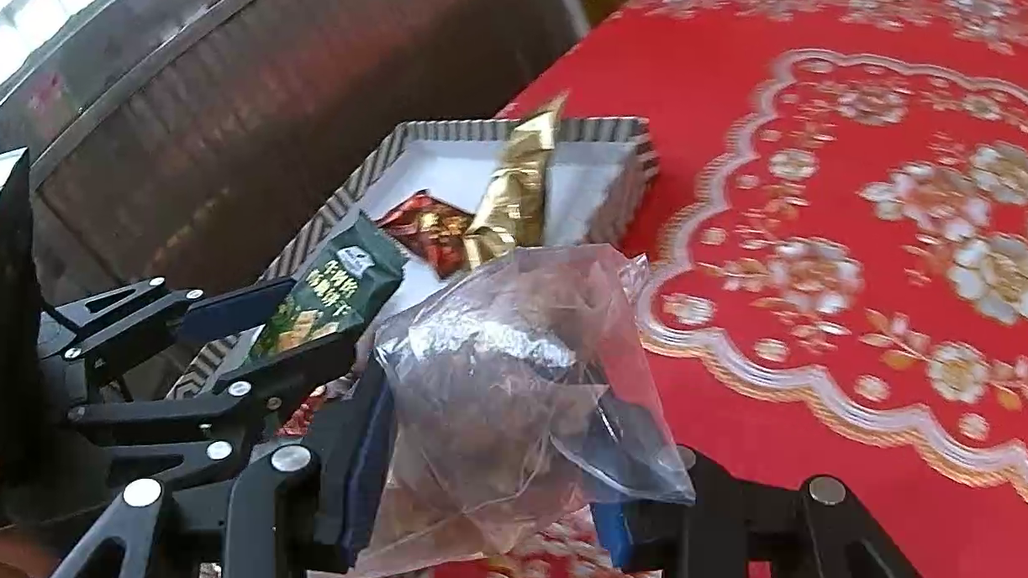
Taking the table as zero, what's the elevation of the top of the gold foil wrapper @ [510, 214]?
roughly 50 millimetres
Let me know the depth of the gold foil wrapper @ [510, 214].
roughly 277 millimetres
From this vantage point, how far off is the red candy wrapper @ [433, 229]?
roughly 322 millimetres
